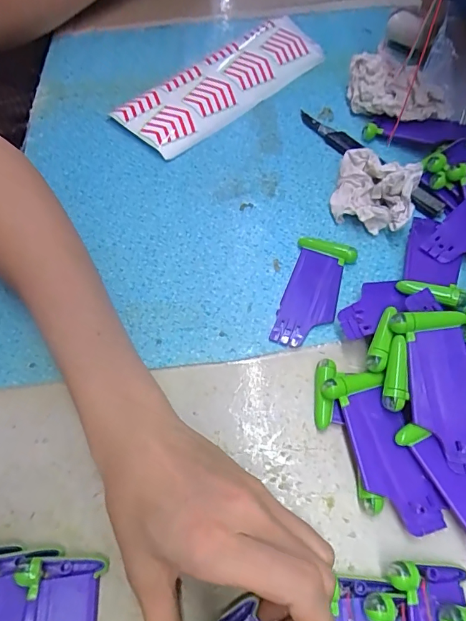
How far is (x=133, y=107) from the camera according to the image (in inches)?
15.81

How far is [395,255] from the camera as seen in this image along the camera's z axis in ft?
1.061

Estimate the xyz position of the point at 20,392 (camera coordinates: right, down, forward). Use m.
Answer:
(-0.141, 0.054, 0.282)

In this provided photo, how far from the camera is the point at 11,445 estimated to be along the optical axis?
26.6 centimetres

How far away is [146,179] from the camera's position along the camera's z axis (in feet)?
1.227

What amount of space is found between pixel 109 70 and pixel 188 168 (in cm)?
18.4

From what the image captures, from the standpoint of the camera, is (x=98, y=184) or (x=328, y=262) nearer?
(x=328, y=262)

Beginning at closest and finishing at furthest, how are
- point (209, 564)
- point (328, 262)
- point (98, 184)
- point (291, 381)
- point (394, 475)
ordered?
1. point (209, 564)
2. point (394, 475)
3. point (291, 381)
4. point (328, 262)
5. point (98, 184)

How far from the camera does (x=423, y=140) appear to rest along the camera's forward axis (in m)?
0.357

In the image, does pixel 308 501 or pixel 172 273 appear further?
pixel 172 273

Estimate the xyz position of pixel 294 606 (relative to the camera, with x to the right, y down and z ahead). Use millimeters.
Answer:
(24, 117, 169)

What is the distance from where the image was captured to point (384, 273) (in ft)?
1.047

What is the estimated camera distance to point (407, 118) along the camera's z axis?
37.2 cm

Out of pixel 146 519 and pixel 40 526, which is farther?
pixel 40 526

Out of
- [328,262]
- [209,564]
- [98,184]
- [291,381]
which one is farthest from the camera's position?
[98,184]

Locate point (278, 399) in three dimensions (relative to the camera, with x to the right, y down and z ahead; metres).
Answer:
(0.029, 0.057, 0.275)

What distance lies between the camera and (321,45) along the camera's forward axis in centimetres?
44.8

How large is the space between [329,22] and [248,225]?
30.5 cm

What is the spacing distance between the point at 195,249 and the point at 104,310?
0.322ft

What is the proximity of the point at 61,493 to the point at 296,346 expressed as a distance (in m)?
0.170

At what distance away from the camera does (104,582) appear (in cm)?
22.9

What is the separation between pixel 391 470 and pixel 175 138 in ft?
1.038

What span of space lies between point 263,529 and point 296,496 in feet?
0.202
